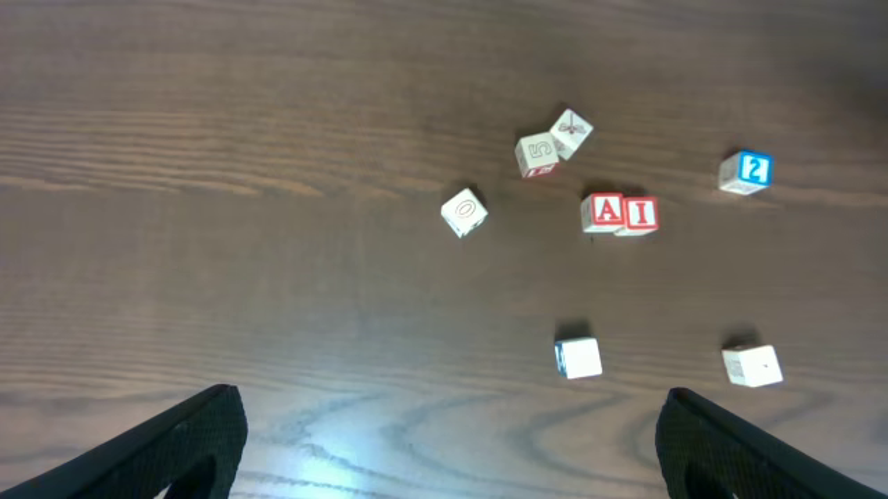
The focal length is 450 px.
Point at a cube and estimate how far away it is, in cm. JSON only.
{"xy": [464, 212], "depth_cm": 39.9}
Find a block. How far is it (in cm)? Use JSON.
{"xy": [747, 168], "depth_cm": 41.4}
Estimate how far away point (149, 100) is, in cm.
43.9
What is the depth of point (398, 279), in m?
0.419
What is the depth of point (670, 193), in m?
0.439
